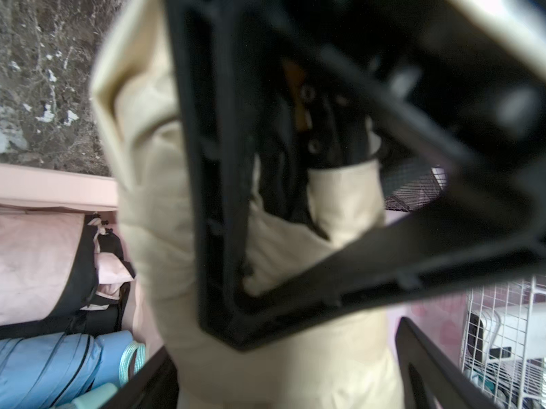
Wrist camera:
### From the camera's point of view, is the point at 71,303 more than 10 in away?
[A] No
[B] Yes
[A]

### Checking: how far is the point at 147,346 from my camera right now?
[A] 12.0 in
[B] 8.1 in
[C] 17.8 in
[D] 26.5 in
[B]

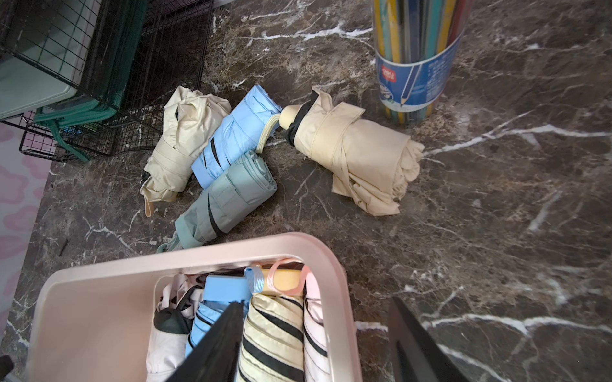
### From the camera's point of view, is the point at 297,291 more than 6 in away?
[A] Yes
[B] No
[A]

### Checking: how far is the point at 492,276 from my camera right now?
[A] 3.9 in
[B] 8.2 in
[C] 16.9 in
[B]

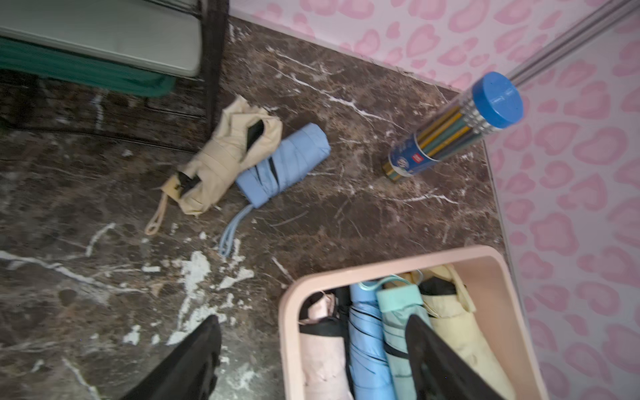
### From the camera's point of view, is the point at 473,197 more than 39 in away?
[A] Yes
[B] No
[B]

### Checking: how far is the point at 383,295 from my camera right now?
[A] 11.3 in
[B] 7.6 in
[A]

